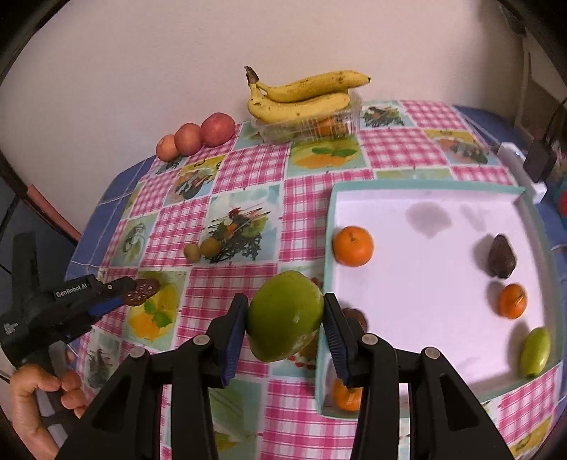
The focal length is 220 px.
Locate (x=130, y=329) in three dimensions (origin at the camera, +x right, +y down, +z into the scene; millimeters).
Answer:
(-230, 131, 250)

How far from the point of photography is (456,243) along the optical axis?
0.595 ft

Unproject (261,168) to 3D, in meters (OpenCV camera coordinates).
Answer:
(-0.033, -0.117, 0.326)

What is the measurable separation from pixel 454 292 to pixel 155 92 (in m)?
0.699

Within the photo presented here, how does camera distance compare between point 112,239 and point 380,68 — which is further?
point 112,239

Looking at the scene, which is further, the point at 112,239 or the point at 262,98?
the point at 112,239

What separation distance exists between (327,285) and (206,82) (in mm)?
500

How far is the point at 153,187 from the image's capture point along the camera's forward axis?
0.422m

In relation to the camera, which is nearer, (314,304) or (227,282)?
(314,304)

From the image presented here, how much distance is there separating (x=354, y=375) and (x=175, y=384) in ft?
0.193

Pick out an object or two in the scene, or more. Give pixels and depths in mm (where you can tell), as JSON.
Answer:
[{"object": "small green fruit", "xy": [536, 352]}, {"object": "white tray", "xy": [425, 283], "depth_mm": 176}, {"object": "clear plastic box", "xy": [308, 127]}, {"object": "green mango", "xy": [285, 315], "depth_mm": 93}, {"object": "dark fruit", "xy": [501, 257]}]

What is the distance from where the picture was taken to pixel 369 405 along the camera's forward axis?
45 millimetres

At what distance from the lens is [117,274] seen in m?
0.321

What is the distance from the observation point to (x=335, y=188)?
23.3 centimetres

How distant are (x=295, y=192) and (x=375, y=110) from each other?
0.275m

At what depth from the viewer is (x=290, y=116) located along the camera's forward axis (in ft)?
0.967

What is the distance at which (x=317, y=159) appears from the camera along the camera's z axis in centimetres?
30.3

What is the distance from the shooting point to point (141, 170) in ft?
1.748
